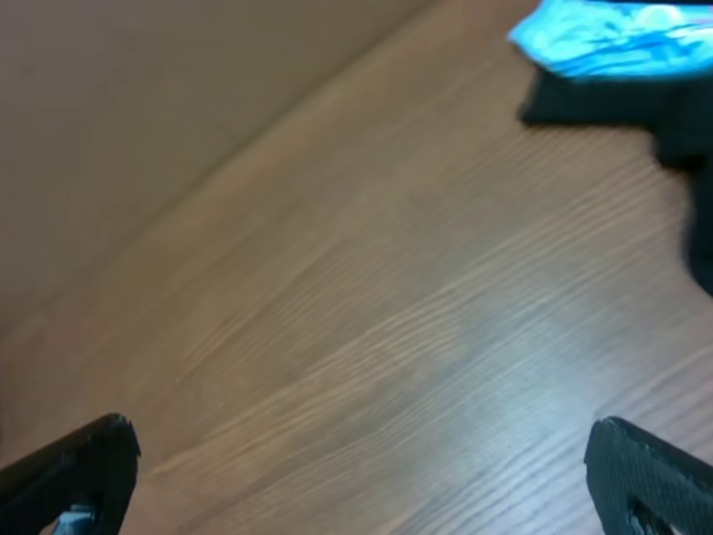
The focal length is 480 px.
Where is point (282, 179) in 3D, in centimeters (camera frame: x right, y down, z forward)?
(-9.8, -11.8, 64.7)

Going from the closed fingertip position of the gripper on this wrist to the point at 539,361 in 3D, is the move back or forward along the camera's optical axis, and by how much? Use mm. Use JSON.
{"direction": "forward", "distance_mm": 303}

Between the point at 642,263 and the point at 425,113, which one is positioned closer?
the point at 642,263

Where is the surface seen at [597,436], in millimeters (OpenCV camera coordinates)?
(47, 33, 92)

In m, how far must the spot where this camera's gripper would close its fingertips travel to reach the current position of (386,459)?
0.357

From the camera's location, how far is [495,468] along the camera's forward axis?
380 millimetres

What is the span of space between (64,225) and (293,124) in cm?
36.4

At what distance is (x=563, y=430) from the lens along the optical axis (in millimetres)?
369

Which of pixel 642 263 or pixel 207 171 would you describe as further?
pixel 207 171

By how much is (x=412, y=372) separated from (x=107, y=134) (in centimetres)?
49.5

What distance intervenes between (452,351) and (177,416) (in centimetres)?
33.2

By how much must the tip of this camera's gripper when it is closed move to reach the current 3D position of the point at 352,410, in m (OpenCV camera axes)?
(-0.004, 0.102, 0.364)

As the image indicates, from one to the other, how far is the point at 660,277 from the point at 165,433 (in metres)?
0.530

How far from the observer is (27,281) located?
74.9 cm

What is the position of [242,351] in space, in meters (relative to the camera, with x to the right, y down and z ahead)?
(-0.130, 0.096, 0.554)

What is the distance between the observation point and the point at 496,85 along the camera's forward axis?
540 millimetres

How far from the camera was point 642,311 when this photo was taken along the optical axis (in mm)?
377

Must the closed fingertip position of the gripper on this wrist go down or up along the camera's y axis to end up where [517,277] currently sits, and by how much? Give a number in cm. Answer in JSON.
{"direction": "up", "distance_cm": 2.6}

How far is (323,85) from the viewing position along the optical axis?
0.692 metres

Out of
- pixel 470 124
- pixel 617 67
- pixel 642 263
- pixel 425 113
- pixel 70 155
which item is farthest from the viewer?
pixel 70 155

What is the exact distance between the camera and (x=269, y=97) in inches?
26.74

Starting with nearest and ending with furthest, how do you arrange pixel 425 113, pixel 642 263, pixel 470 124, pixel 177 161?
pixel 642 263 → pixel 470 124 → pixel 425 113 → pixel 177 161

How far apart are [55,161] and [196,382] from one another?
1.128 ft

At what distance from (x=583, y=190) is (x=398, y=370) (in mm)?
239

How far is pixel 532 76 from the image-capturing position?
1.718ft

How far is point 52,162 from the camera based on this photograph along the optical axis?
24.49 inches

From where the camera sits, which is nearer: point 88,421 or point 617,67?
point 617,67
